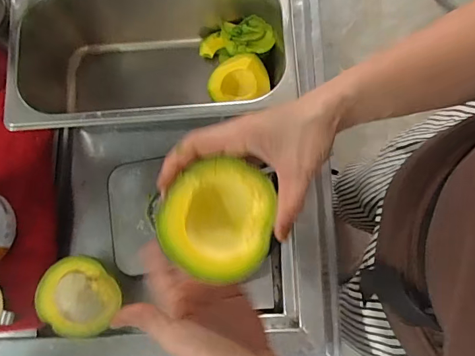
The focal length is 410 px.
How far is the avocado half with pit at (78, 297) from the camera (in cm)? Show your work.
Opposite edges: (34, 298), (122, 298)
Physical size ~ 9.6 cm
Apparent size = 122 - 34 = 88 px
Distance from the camera = focal length * physical size / apparent size = 410 * 9.6 / 88 = 44.7 cm
